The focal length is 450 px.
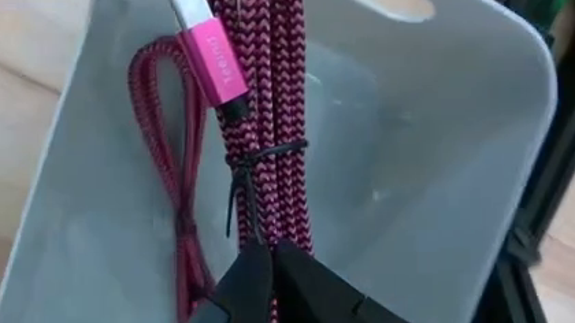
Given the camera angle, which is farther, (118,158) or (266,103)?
(118,158)

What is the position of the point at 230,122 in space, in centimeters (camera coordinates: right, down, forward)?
(-1.4, -0.9, 10.6)

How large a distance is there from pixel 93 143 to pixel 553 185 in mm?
232

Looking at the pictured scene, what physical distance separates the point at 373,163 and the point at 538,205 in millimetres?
99

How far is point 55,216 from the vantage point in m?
0.17

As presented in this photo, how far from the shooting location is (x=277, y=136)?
0.366 feet

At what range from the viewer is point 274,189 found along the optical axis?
11.0 cm

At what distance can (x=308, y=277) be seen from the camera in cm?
8.3

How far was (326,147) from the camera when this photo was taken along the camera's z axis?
0.686 feet

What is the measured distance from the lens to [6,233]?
6.60 inches

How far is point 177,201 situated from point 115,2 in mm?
82

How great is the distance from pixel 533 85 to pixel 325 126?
8.3cm

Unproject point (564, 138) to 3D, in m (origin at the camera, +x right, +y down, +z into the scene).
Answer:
(0.142, -0.011, 0.245)

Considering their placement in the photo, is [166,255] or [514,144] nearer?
[514,144]

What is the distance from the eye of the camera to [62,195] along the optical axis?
17.3cm

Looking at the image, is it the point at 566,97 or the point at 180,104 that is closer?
the point at 180,104

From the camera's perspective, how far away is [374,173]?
8.64 inches

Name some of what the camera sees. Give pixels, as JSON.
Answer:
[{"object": "bundled pink USB cable", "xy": [262, 97]}, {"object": "grey bin", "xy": [446, 151]}]
